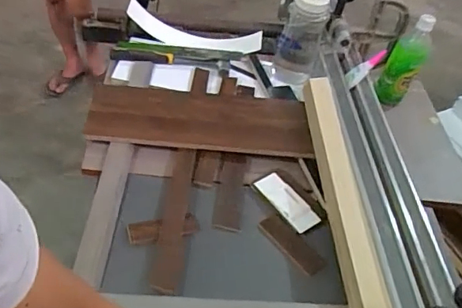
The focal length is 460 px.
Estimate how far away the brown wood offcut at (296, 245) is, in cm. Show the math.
Edges: (265, 217), (319, 271)
Physical size ~ 12.6 cm
Size in pixels = sqrt((319 - 265)**2 + (271 - 217)**2) = 76 px
Depth = focal length * physical size / size in pixels = 460 * 12.6 / 76 = 76.3 cm
